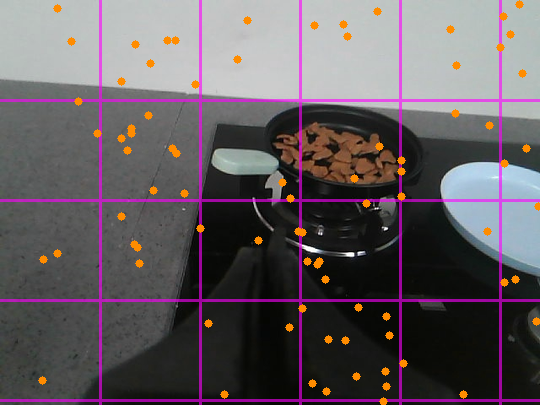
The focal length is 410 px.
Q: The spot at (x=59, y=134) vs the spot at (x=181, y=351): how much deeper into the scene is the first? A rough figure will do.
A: 50 cm
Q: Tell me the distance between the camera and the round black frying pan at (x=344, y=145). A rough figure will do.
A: 45 cm
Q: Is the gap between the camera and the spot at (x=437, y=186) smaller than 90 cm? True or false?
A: true
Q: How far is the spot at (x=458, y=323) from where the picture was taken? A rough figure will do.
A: 36 cm
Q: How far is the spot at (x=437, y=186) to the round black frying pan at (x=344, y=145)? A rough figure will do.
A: 16 cm
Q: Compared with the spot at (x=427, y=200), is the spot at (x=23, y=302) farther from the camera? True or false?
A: false
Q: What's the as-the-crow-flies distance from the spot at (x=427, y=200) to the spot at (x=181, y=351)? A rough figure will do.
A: 48 cm
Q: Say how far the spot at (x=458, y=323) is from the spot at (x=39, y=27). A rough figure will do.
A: 68 cm
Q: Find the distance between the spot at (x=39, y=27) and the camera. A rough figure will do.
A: 63 cm
